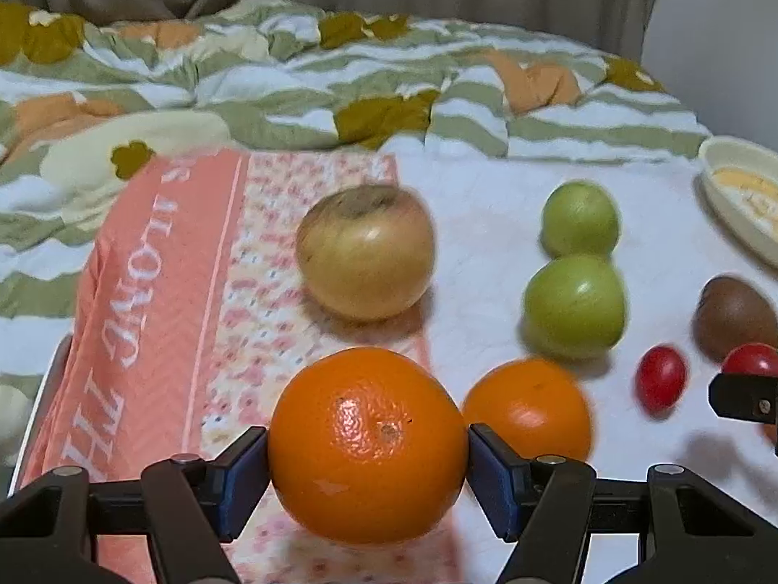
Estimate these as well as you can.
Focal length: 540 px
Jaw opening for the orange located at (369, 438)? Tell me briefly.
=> That'd be about 5.2 cm.
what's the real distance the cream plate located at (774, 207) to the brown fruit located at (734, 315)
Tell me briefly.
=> Approximately 24.8 cm.
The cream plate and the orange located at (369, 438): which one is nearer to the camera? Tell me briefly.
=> The orange, by the look of it.
